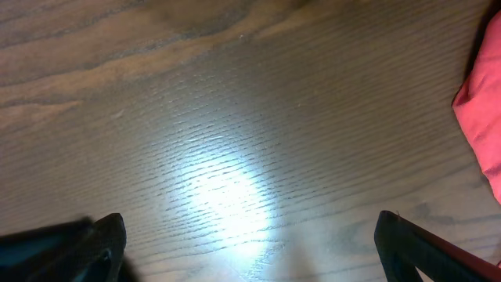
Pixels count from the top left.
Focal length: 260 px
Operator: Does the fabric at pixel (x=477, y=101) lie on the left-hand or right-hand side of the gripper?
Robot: right
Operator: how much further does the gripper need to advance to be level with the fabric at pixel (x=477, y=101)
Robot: 11.8 centimeters
